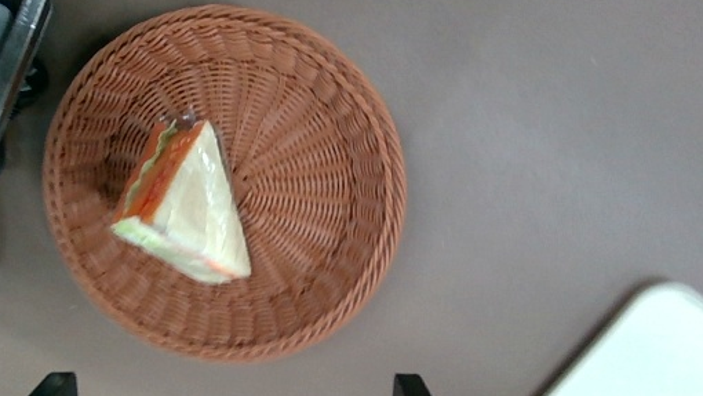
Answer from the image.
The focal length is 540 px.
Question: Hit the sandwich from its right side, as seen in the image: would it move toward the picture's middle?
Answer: No

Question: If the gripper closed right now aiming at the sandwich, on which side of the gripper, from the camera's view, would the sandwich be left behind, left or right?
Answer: Left

